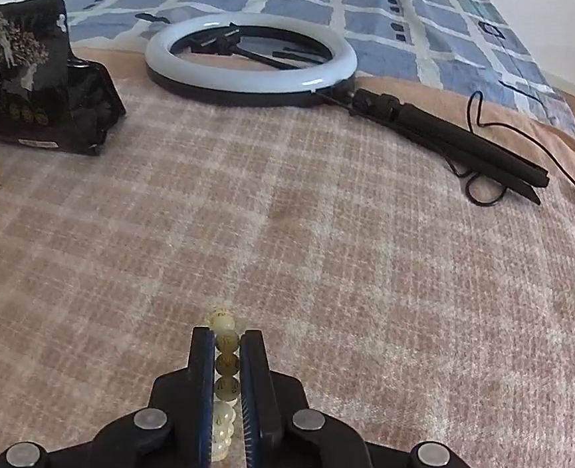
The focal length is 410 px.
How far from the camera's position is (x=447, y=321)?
0.26 metres

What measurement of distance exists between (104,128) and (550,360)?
416 mm

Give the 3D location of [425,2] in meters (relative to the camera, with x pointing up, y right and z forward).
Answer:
(0.518, 0.335, 0.791)

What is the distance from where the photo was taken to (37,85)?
0.28m

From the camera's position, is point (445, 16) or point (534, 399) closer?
point (534, 399)

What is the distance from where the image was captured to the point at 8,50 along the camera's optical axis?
263 millimetres

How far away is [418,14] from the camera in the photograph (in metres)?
0.71

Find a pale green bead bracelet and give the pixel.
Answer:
(225,389)

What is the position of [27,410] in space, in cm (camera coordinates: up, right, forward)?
(-10.4, -14.5, 18.5)

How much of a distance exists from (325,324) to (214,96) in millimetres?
257

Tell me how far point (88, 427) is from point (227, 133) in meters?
0.27

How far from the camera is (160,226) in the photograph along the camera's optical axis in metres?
0.28

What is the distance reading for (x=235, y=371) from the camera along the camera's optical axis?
0.12m

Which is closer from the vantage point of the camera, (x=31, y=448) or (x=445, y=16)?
(x=31, y=448)

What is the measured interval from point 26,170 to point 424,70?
512 millimetres

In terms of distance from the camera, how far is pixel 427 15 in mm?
719

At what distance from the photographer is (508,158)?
13.62 inches

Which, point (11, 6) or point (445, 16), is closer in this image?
point (11, 6)
